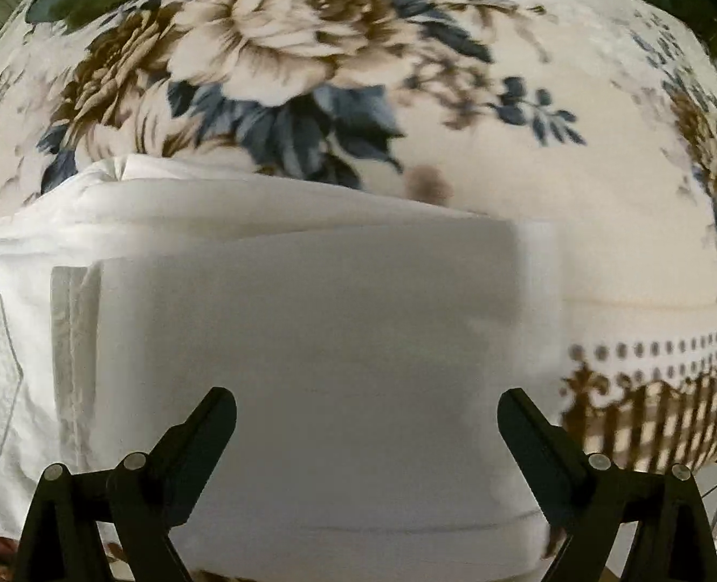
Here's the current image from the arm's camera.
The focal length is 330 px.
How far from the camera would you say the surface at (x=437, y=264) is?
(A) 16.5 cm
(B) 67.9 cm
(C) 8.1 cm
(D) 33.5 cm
(A) 16.5 cm
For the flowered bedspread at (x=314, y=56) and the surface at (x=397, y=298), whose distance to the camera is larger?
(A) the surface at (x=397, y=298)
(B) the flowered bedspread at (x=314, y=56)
(B) the flowered bedspread at (x=314, y=56)
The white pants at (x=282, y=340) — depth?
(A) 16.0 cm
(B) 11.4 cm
(A) 16.0 cm
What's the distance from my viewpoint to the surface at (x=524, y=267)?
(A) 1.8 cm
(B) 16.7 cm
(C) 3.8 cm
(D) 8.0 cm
(B) 16.7 cm
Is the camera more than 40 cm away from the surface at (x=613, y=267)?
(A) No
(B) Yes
(A) No
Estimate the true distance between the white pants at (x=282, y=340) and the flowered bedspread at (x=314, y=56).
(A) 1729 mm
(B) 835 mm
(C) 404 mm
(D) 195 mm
(D) 195 mm
